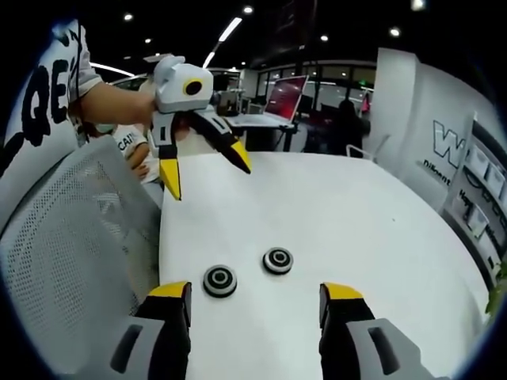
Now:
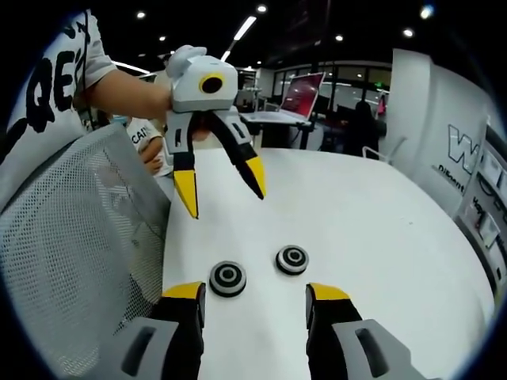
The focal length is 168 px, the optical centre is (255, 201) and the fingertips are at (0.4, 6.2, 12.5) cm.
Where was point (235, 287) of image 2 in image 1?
[227, 289]
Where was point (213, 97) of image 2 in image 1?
[194, 98]
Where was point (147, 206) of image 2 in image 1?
[136, 212]
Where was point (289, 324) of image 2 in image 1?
[279, 322]
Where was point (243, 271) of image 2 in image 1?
[233, 273]
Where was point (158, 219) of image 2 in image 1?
[148, 226]
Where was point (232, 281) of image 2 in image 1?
[224, 283]
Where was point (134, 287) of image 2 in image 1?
[129, 294]
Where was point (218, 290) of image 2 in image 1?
[211, 292]
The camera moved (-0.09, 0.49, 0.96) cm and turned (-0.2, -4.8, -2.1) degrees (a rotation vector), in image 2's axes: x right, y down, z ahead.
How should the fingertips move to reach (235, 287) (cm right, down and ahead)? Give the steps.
In image 1: (227, 289)
Lens distortion: too large to triangulate
Depth: about 16.7 cm
Right of the camera: about -2.2 cm
Down from the camera: about 9.5 cm
Offset = (right, down, depth) - fingertips = (-2.2, 9.5, 16.7) - (0.4, 6.2, 12.5) = (-2.6, 3.3, 4.2) cm
Between the fingers? no
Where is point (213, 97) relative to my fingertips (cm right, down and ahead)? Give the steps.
In image 1: (194, 98)
Lens distortion: too large to triangulate
Depth: about 16.0 cm
Right of the camera: about -4.8 cm
Down from the camera: about -11.8 cm
Offset = (right, down, depth) - fingertips = (-4.8, -11.8, 16.0) - (0.4, 6.2, 12.5) = (-5.2, -18.0, 3.5) cm
Between the fingers? no
